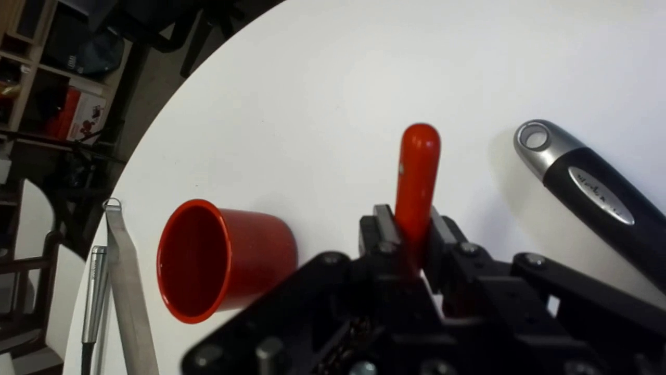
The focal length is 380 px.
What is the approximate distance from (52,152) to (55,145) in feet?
0.177

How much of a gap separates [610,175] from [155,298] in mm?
463

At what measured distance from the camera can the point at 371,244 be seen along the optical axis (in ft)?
0.459

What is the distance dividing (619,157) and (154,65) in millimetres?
2313

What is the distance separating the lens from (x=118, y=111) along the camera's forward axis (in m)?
2.320

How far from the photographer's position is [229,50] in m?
0.422

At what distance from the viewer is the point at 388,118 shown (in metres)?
0.296

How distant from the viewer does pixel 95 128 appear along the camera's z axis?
2.350 metres

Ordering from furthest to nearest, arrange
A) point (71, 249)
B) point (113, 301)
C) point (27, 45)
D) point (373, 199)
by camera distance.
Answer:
point (27, 45), point (71, 249), point (113, 301), point (373, 199)

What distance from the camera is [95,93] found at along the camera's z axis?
2336 millimetres

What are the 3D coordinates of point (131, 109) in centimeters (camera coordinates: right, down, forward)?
(-116.5, -45.4, 221.9)

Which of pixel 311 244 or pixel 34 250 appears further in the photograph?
pixel 34 250

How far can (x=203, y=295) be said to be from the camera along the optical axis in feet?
1.071

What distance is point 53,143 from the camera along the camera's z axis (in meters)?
2.195

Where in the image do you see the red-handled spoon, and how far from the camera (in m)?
[415, 192], 0.142 m

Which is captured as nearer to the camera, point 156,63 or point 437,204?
point 437,204

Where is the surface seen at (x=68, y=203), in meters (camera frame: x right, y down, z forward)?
(-1.479, 0.091, 2.143)

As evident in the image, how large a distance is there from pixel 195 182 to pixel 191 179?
0.010m
